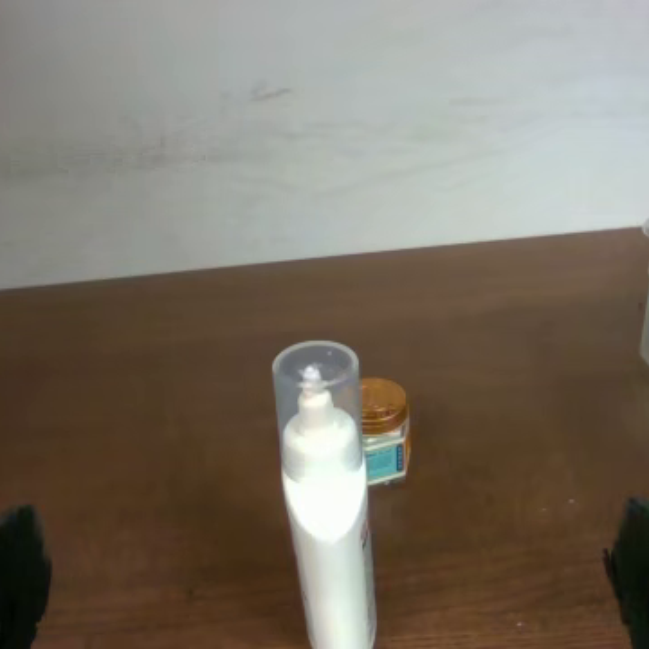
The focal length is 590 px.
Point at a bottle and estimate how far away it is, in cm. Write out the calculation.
Position in the image: (316, 366)
Edges: (285, 499), (366, 492)
Size in the image = √((366 - 285)² + (499 - 492)²) = 81 px
True size ≈ 2.8 cm
Distance = focal length × true size / size in the image = 590 × 2.8 / 81 = 20.4 cm
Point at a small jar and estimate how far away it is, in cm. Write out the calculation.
Position in the image: (383, 395)
Edges: (383, 380), (388, 482)
Size in the image = √((388 - 383)² + (482 - 380)²) = 102 px
True size ≈ 5.9 cm
Distance = focal length × true size / size in the image = 590 × 5.9 / 102 = 34.1 cm
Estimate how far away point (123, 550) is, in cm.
31.1
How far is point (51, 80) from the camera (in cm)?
53.8
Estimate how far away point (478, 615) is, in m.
0.26
